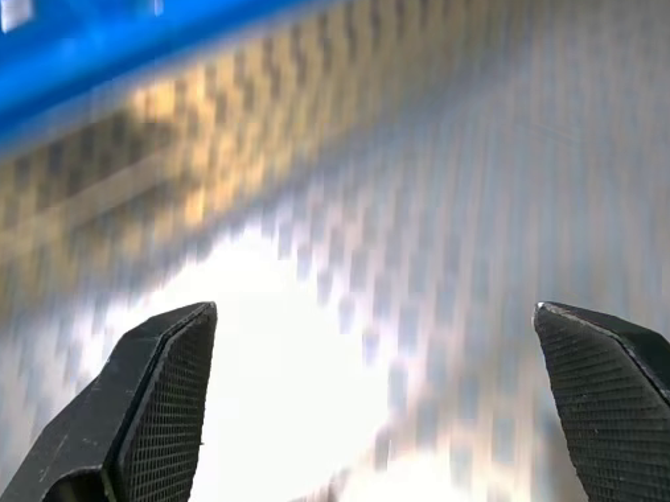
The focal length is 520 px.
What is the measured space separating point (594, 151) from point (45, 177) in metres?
0.219

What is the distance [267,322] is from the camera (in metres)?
0.178

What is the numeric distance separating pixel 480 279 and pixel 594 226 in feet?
0.149

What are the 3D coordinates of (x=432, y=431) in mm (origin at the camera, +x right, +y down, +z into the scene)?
(28, 52, 148)

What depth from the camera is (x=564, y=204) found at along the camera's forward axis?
7.53 inches

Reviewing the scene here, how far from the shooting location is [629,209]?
7.32 inches

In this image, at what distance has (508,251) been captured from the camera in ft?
0.598

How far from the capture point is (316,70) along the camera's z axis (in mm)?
256

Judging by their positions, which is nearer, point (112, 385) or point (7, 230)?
point (112, 385)

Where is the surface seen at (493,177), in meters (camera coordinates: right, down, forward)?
(0.060, -0.028, 0.204)

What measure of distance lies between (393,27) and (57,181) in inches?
6.96

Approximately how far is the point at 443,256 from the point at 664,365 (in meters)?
0.113

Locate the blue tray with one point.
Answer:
(58, 32)

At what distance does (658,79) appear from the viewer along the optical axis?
223 mm

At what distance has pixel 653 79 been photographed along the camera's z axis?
22.4cm

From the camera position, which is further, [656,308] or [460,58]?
[460,58]

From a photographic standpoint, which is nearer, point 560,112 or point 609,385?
point 609,385

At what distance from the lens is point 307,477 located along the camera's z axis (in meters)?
0.144
